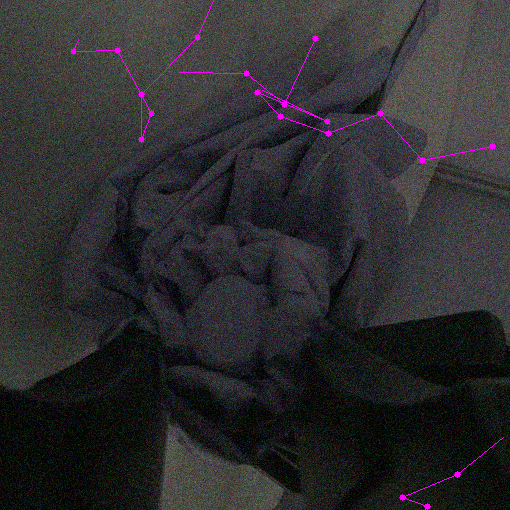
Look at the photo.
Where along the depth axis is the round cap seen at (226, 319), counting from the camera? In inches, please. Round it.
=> 4
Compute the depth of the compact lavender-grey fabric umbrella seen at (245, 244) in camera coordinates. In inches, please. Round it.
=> 5
